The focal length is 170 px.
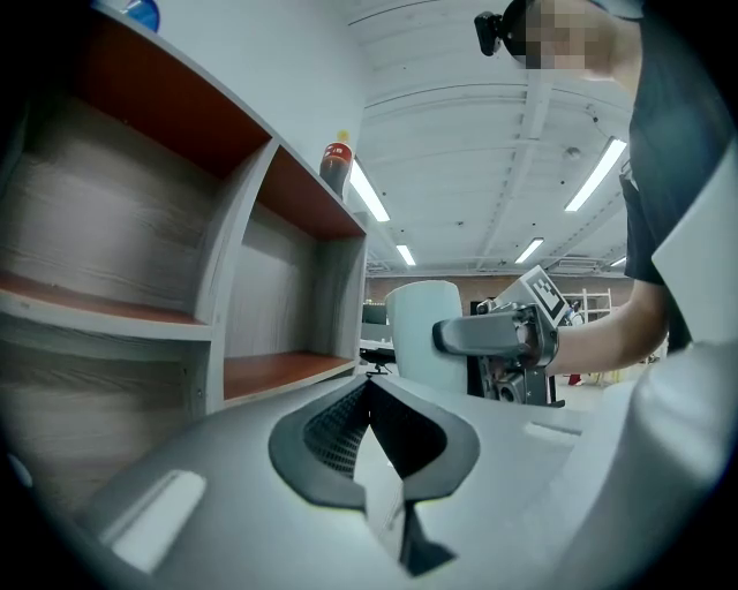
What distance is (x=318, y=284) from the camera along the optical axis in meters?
0.396

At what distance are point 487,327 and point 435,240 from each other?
389.4 cm

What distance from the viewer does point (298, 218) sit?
31.5 centimetres

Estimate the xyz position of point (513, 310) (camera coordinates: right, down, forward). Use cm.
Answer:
(14.7, 1.9, 14.7)

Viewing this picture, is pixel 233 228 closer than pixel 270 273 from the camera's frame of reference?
Yes

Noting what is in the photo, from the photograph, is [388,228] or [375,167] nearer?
[375,167]

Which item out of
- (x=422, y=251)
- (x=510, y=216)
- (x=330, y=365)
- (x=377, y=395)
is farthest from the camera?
(x=422, y=251)

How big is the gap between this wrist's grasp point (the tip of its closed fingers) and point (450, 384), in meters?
0.069

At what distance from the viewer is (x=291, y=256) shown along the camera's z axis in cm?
33.9

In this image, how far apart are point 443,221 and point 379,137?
1900mm

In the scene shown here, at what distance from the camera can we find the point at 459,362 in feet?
0.436

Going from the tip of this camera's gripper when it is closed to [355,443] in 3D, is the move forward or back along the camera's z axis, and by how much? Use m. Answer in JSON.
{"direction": "back", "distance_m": 0.023}

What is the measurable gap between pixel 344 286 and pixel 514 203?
3146 mm

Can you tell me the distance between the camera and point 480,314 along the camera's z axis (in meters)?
0.205

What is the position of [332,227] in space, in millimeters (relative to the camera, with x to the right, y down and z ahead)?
(-76, -135, 349)

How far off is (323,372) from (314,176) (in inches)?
11.03

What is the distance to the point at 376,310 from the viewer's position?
255.0 centimetres

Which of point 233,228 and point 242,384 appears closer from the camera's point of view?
point 233,228

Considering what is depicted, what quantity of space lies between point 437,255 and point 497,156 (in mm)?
2896

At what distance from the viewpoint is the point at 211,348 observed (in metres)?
0.108

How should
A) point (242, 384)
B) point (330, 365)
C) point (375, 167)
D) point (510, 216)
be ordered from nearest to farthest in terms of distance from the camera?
point (242, 384), point (330, 365), point (375, 167), point (510, 216)

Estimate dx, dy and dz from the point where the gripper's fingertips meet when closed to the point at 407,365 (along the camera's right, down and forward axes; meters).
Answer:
(0.026, 0.012, 0.035)

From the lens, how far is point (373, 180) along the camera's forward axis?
214.8 centimetres

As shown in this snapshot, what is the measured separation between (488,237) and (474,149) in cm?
212.3

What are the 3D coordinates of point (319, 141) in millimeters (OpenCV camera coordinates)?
(-136, -422, 388)

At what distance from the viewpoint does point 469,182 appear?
191.8cm

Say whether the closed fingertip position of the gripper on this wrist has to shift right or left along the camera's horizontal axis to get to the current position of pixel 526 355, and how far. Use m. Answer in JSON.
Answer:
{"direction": "right", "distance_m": 0.149}
